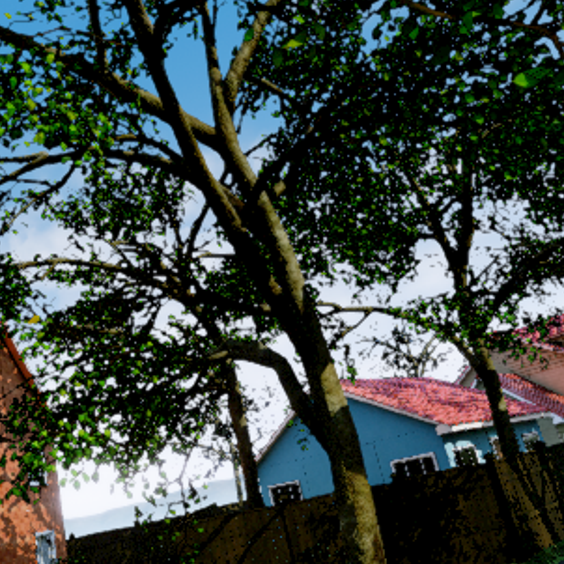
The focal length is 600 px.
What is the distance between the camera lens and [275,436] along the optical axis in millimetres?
28897

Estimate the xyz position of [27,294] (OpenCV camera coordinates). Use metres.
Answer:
(-6.07, 0.29, 13.39)

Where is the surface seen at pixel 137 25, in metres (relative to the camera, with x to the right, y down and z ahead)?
(-1.37, -2.34, 5.51)

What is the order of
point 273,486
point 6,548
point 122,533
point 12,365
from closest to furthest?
point 6,548
point 12,365
point 122,533
point 273,486

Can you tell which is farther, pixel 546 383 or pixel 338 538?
pixel 546 383

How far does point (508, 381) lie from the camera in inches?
1468

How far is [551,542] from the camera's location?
16458mm

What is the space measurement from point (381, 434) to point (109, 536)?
43.6ft

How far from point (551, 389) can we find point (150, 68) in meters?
38.4

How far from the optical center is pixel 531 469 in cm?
1718

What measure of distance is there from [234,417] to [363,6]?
17.2 meters

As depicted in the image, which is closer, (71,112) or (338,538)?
(71,112)

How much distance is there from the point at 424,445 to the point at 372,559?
18.1 m

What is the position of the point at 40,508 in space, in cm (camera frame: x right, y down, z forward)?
(-864, 809, 1972)

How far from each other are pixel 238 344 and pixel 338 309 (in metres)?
9.79

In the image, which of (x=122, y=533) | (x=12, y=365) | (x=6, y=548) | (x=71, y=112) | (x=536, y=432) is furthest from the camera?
(x=536, y=432)

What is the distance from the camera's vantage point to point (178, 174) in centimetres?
1024

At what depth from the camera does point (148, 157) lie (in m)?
10.5

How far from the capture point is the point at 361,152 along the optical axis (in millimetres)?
12245

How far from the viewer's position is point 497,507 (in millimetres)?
15449

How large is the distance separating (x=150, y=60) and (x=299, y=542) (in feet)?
41.3

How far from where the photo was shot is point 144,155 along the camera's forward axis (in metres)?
10.6

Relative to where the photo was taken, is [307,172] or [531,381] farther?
[531,381]
